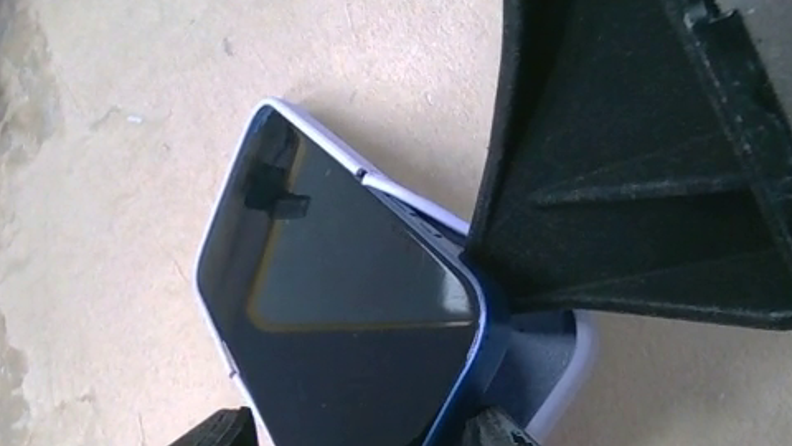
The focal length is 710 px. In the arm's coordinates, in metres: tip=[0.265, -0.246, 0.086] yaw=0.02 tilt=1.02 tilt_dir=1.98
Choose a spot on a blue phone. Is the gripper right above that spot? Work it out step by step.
Blue phone: at (347, 327)
Where the gripper would land: (373, 418)
Offset right in the picture: about -0.014 m
Offset up in the picture: about 0.020 m
Picture right, in the arm's axes = (cos(yaw), sin(yaw)) = (cos(0.02), sin(0.02)) = (1.000, 0.020)
Picture up, in the arm's axes = (-sin(yaw), cos(yaw)) = (-0.020, 1.000)
Move = offset right * picture right + offset up * picture up = -0.014 * (1.000, 0.020) + 0.020 * (-0.020, 1.000) = (-0.014, 0.020) m
Goal = tip + move = (0.265, -0.246) + (-0.014, 0.020) = (0.251, -0.226) m
Distance to move = sqrt((-0.014)^2 + 0.020^2) = 0.024 m
Lined up (within 0.02 m)? 0.024 >= 0.02, so no
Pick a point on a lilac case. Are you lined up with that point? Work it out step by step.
Lilac case: at (568, 369)
Where the gripper would land: (373, 418)
Offset right in the picture: about 0.038 m
Offset up in the picture: about 0.011 m
Picture right, in the arm's axes = (cos(yaw), sin(yaw)) = (cos(0.02), sin(0.02)) = (1.000, 0.020)
Picture up, in the arm's axes = (-sin(yaw), cos(yaw)) = (-0.020, 1.000)
Move = offset right * picture right + offset up * picture up = 0.038 * (1.000, 0.020) + 0.011 * (-0.020, 1.000) = (0.038, 0.012) m
Goal = tip + move = (0.265, -0.246) + (0.038, 0.012) = (0.303, -0.234) m
Distance to move = sqrt(0.038^2 + 0.012^2) = 0.040 m
Lined up (within 0.02 m)? 0.040 >= 0.02, so no
